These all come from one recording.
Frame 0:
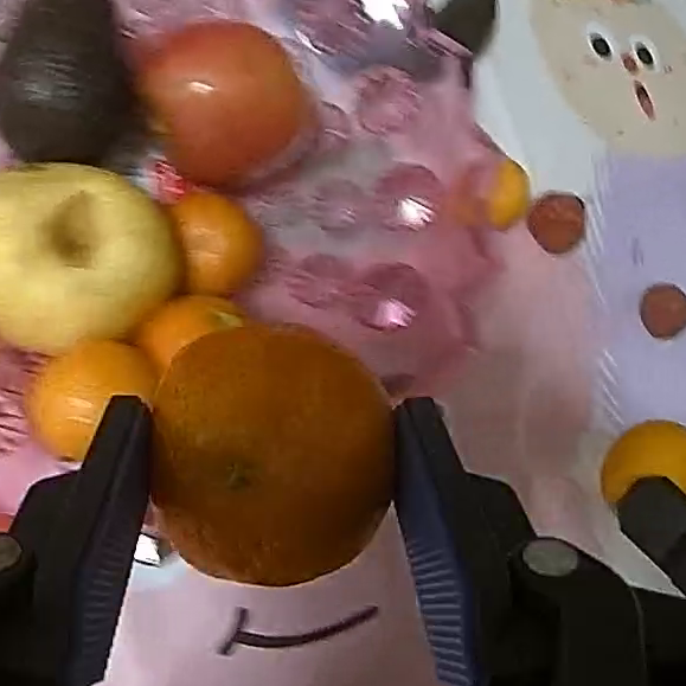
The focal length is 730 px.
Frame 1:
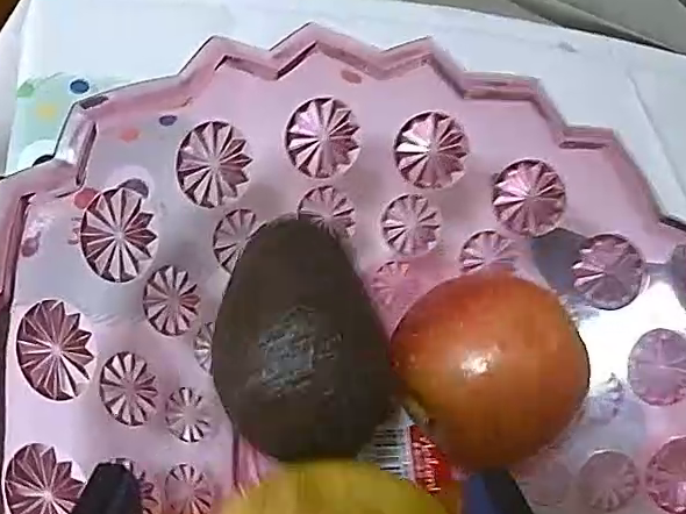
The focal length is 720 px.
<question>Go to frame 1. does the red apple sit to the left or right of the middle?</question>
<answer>Right</answer>
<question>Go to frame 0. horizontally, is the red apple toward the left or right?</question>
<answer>Left</answer>
